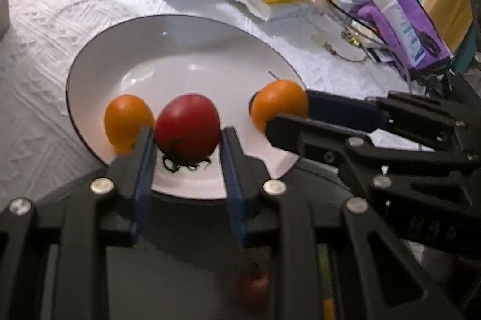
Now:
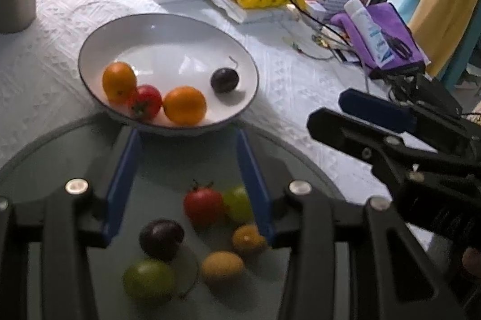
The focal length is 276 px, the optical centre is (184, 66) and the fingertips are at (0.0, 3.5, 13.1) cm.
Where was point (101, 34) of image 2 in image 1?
[97, 47]
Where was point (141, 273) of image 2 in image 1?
out of view
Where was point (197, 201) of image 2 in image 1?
[259, 290]
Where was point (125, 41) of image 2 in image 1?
[130, 55]
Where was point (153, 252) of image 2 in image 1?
out of view
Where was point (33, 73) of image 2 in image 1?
[9, 108]
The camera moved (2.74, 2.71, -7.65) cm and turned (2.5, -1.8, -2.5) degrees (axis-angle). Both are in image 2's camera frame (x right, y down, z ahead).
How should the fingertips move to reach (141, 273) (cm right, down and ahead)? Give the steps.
In image 1: out of view, so can't triangulate
Estimated depth ~ 12.0 cm
Right of the camera ~ -2.4 cm
Down from the camera ~ 11.5 cm
Offset = (right, down, depth) - fingertips = (-2.4, 11.5, 12.0) - (0.0, 3.5, 13.1) = (-2.4, 8.0, -1.1) cm
Would closing now pinch that exact spot? no
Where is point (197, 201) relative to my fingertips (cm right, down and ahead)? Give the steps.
In image 1: (259, 290)
Lens distortion: too large to triangulate
Estimated depth ~ 16.7 cm
Right of the camera ~ 0.9 cm
Down from the camera ~ 8.9 cm
Offset = (right, down, depth) - fingertips = (0.9, 8.9, 16.7) - (0.0, 3.5, 13.1) = (0.9, 5.4, 3.6) cm
Would closing now pinch that exact spot? no
